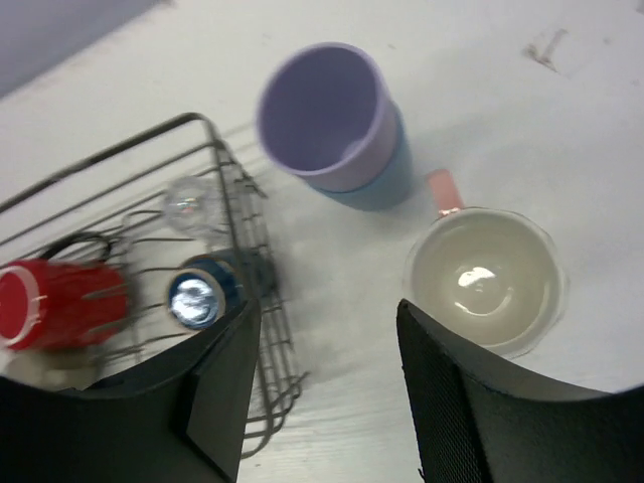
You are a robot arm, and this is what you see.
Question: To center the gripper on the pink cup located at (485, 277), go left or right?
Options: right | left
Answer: right

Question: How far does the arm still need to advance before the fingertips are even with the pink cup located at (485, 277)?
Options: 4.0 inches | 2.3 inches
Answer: 4.0 inches

